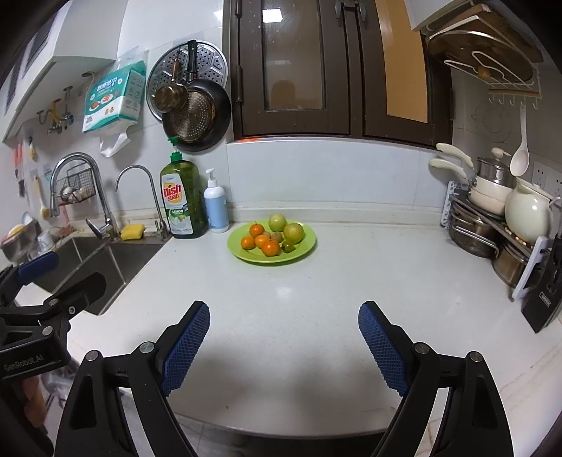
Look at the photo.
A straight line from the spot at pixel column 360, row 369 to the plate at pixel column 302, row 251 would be 0.290 m long.
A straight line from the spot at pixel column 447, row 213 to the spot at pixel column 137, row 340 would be 0.898 m long.
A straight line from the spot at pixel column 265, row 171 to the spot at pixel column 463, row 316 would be 0.626 m long.
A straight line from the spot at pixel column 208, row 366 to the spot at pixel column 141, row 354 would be 0.241 m long.
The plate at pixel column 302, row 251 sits 0.486 m from the camera.
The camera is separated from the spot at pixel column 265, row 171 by 0.617 m.
